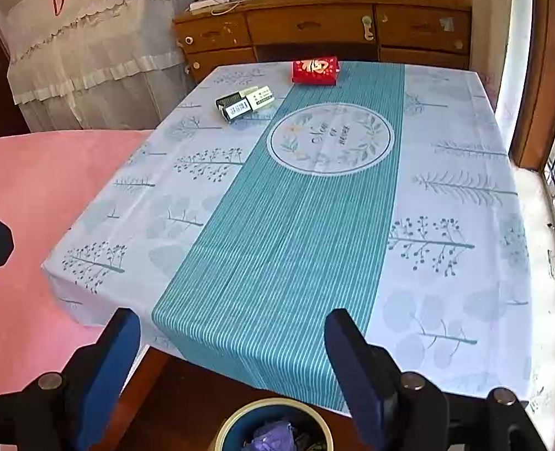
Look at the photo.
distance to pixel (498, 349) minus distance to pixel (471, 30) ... -56.7 cm
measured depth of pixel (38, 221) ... 76.2 cm
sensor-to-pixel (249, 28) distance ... 115.7 cm
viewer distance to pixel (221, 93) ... 70.7 cm
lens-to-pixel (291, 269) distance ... 37.3 cm
